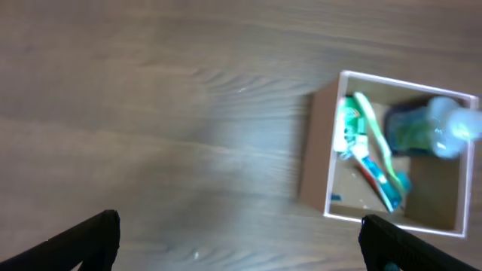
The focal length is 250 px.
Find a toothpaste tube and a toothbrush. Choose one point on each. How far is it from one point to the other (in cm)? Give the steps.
Toothpaste tube: at (387, 192), depth ≈ 38.6 cm
Toothbrush: at (401, 179), depth ≈ 39.8 cm
Offset across the image ≈ 3.5 cm
Depth offset = 39.8 - 38.6 = 1.2 cm
Straight-line distance = √(offset across the image² + depth offset²) = √(3.5² + 1.2²) = 3.7 cm
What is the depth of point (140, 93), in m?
0.393
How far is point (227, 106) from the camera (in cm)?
40.2
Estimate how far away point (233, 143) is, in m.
0.398
